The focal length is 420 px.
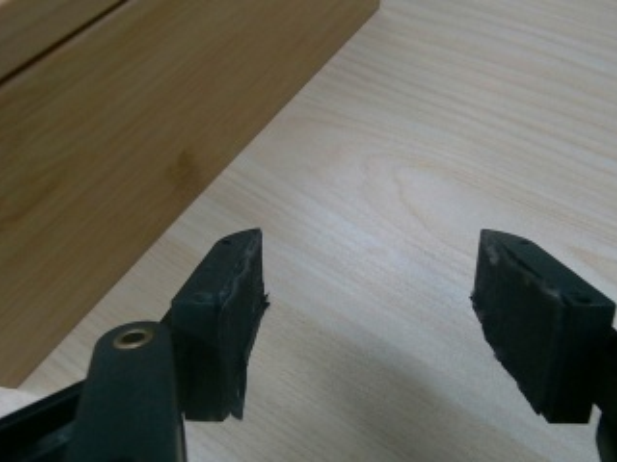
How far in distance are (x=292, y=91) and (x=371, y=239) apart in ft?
0.264

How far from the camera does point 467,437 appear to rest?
114 mm

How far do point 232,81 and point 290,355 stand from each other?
0.096m

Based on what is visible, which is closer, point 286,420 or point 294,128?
point 286,420

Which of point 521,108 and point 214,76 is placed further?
point 521,108

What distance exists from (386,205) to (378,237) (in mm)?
15

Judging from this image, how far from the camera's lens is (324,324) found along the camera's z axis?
0.445ft

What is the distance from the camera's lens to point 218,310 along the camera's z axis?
0.068 metres

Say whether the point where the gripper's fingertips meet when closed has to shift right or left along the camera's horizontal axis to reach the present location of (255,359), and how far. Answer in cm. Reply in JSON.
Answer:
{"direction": "left", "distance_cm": 3.2}

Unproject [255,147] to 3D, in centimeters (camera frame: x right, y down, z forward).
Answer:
(-2.2, -3.5, 17.6)

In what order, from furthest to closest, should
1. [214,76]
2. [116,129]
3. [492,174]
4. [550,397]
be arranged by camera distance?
[492,174], [214,76], [116,129], [550,397]

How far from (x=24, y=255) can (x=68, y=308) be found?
0.095ft

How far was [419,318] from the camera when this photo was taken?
0.439ft

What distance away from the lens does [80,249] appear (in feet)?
0.418

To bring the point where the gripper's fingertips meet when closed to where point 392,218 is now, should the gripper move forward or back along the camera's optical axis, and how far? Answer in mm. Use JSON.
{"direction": "forward", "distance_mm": 43}

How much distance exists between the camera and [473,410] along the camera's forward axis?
118mm

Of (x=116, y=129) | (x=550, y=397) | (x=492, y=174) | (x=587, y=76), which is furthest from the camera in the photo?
(x=587, y=76)

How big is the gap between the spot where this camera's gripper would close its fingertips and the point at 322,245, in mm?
40

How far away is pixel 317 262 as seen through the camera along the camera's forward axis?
14.7cm

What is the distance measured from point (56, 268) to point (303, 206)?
81mm

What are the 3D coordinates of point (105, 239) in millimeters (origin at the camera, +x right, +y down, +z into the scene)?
(-63, 3, 134)

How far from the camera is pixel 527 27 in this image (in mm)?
207

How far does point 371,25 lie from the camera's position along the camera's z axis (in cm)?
21.4

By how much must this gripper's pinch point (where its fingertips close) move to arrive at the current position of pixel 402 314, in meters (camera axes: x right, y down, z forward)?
(0.015, 0.021, 0.024)

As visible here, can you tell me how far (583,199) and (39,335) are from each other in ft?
0.627

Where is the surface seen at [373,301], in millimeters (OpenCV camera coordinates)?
(22, 23, 138)

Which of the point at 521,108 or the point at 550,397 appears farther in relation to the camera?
the point at 521,108
